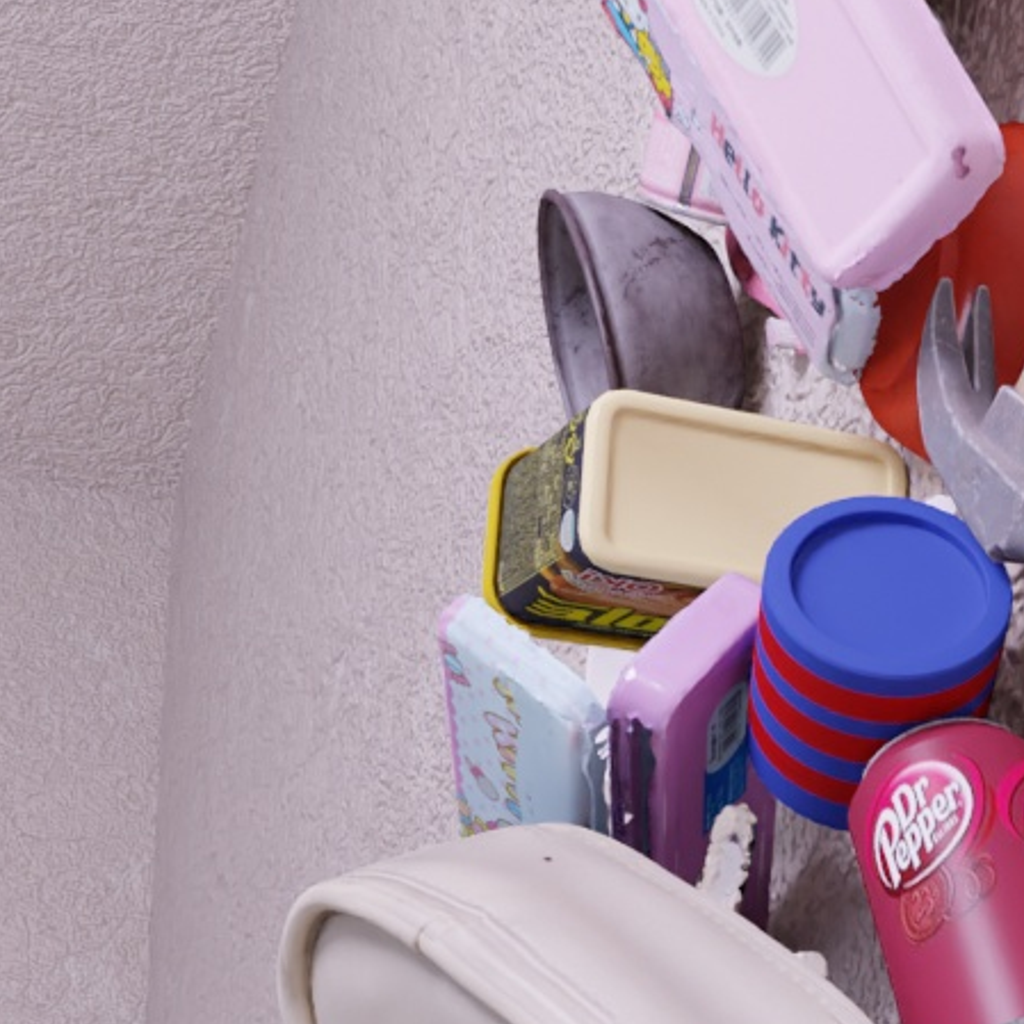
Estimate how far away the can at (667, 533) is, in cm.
77.0
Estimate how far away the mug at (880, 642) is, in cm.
66.0
